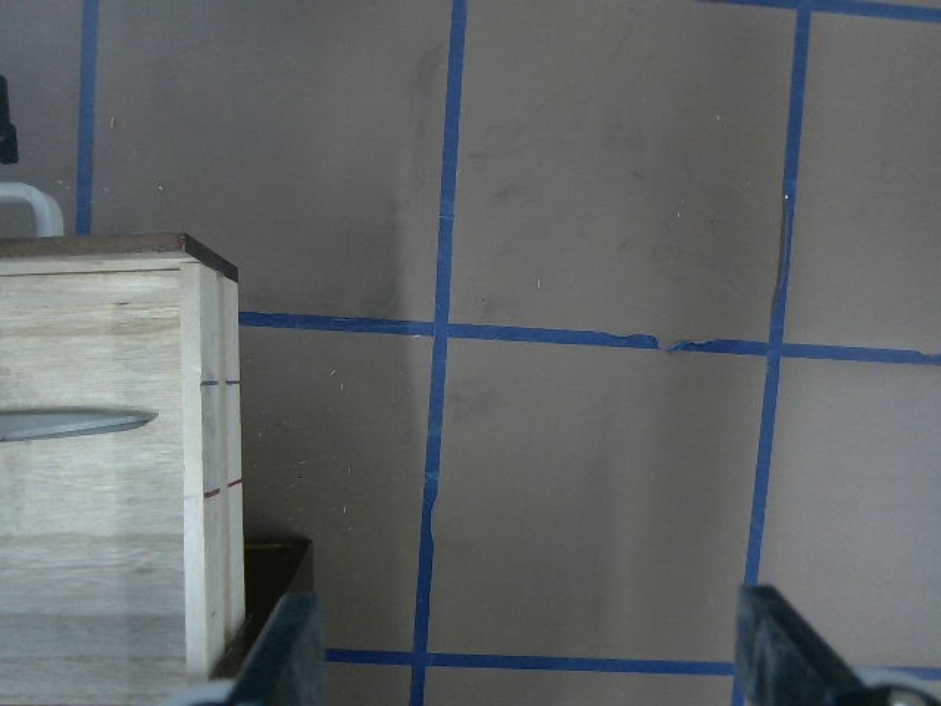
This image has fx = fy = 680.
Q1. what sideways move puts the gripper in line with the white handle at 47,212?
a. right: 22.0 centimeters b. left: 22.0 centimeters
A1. b.

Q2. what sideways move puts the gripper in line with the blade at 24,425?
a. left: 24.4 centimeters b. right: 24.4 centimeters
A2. a.

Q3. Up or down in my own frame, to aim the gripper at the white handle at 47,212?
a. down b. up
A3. b.

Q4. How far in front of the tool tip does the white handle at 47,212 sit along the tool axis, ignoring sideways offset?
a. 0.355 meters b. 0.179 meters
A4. b.

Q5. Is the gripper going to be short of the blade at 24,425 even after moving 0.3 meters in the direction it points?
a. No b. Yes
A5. a.

